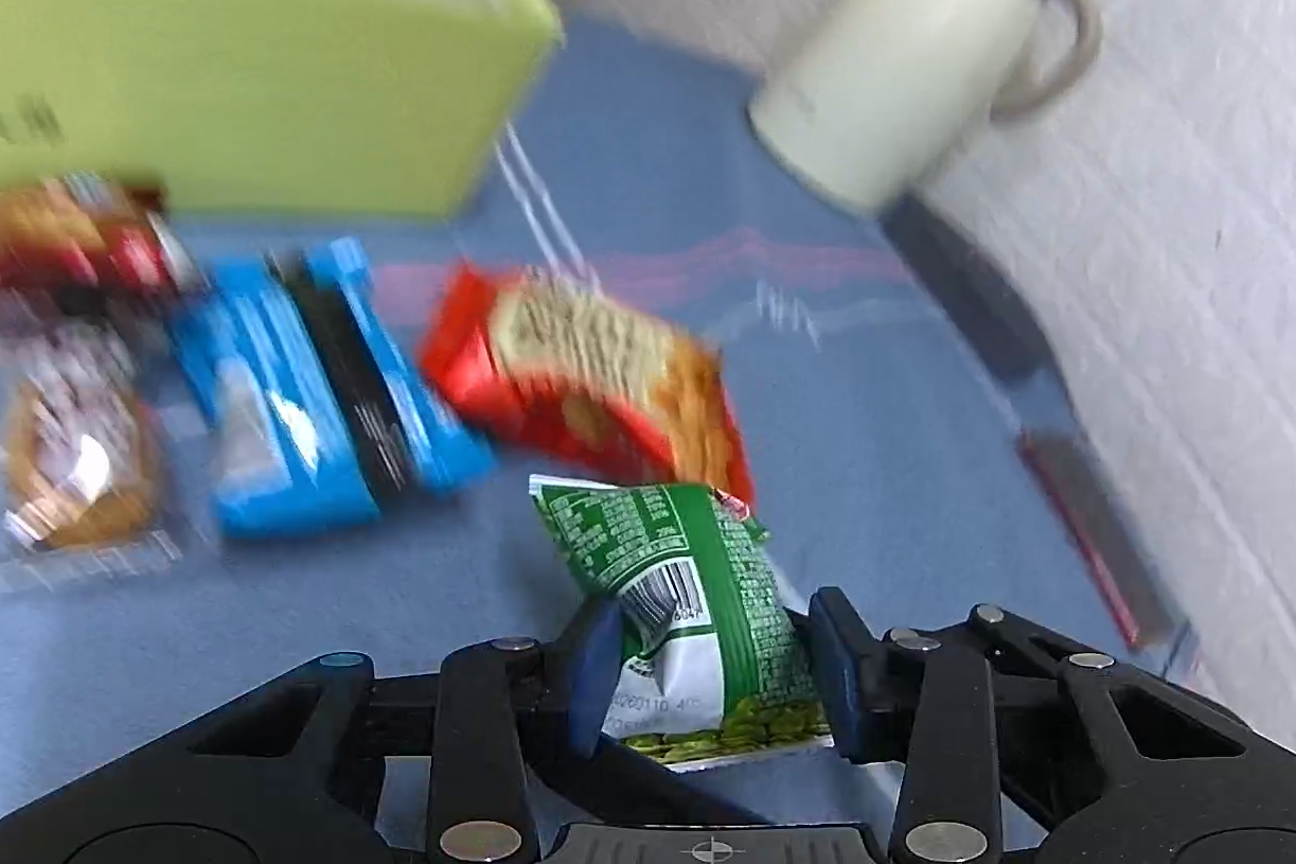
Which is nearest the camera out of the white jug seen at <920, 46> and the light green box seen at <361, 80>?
the light green box
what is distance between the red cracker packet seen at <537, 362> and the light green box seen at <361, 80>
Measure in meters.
0.105 meters
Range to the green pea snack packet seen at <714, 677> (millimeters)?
143 millimeters
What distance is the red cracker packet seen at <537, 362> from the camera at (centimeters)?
21.7 centimeters
